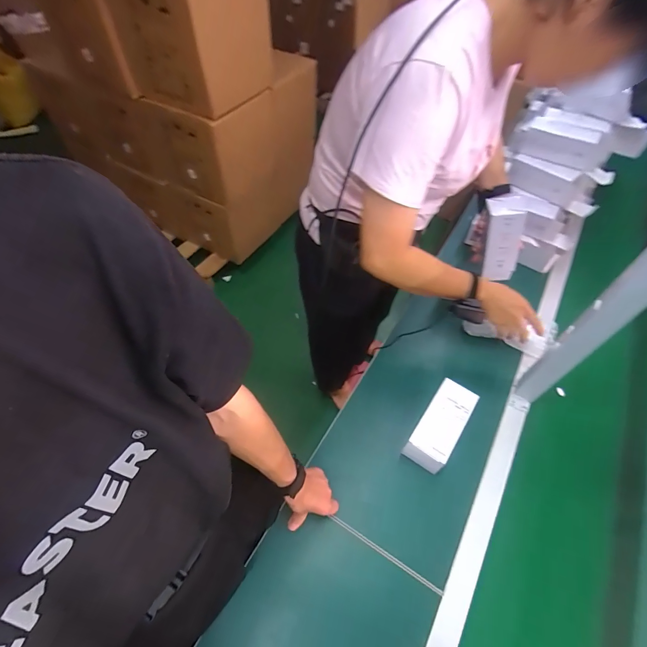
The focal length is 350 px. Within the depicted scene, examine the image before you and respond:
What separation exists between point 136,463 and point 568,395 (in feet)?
2.83

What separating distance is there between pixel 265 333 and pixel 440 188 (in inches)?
48.60

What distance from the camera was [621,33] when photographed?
0.47 metres

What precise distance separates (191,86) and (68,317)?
1.33 m

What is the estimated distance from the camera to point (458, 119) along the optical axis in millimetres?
498

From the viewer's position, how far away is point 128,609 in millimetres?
315

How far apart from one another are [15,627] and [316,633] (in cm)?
51.1

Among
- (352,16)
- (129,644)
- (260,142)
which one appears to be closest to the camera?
(129,644)

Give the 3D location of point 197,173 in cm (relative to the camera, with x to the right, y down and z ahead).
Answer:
(-55.5, -66.1, 153.9)

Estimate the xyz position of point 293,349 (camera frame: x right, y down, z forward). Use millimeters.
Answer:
(-143, 124, 1694)

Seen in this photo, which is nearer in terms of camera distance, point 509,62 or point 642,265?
point 642,265

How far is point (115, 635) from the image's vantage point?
30.9 cm

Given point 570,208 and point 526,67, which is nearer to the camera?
point 526,67

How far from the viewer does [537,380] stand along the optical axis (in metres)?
0.72

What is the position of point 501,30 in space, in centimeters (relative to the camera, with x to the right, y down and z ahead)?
(27.6, -45.3, 54.1)

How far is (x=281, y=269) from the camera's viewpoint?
1885 millimetres

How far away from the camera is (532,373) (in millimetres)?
722

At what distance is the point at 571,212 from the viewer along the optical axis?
97.5cm

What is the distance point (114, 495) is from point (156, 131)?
1.63 m

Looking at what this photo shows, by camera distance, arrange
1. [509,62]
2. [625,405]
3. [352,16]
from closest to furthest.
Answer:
[509,62]
[625,405]
[352,16]

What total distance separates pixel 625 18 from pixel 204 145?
1.33m

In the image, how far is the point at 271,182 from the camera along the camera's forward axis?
1857 millimetres
